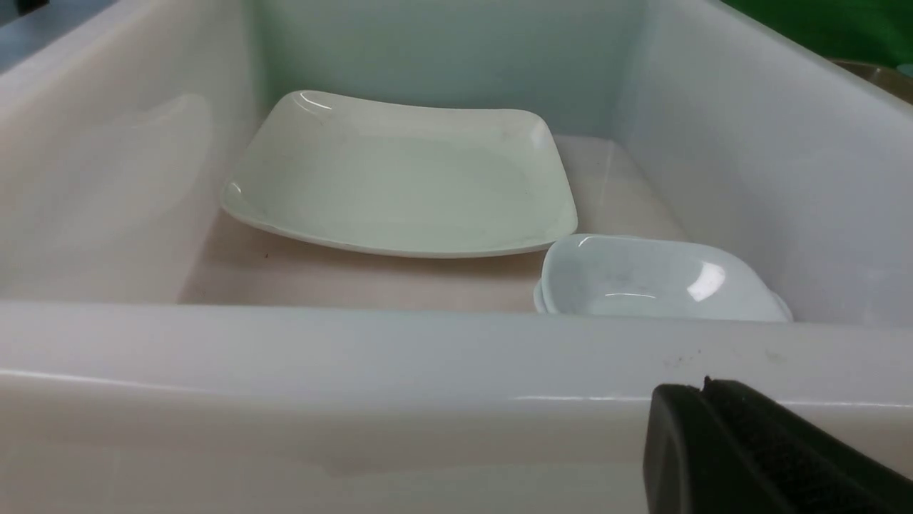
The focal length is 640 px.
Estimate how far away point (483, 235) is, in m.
0.444
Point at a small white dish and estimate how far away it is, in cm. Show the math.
Position in the image: (610, 275)
Edges: (543, 272), (761, 281)
Size in the image = sqrt((761 - 543)^2 + (281 - 272)^2) = 218 px
Physical size ≈ 11.9 cm
Distance = focal length * physical size / size in the image = 640 * 11.9 / 218 = 34.9 cm
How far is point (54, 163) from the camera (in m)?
0.244
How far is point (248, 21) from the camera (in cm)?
51.1
